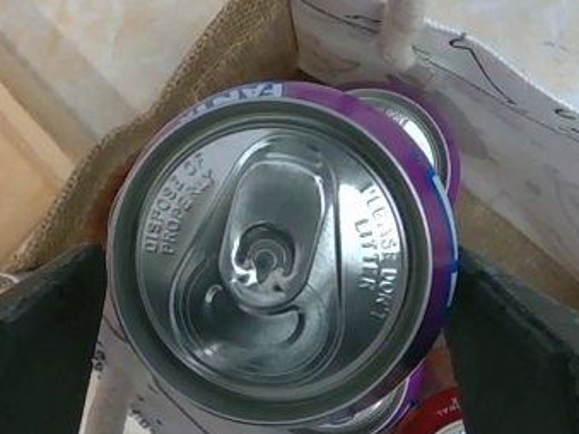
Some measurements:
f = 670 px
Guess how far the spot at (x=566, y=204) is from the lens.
Roughly 10.4 inches

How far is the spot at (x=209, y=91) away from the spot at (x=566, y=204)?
Roughly 5.8 inches

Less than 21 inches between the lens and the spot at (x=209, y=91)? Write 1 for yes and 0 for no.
1

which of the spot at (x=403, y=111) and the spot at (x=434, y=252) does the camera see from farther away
The spot at (x=403, y=111)

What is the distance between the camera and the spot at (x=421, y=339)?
Roughly 5.0 inches

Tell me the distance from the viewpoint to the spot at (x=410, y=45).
Roughly 7.6 inches

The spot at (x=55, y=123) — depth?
Roughly 12.5 inches

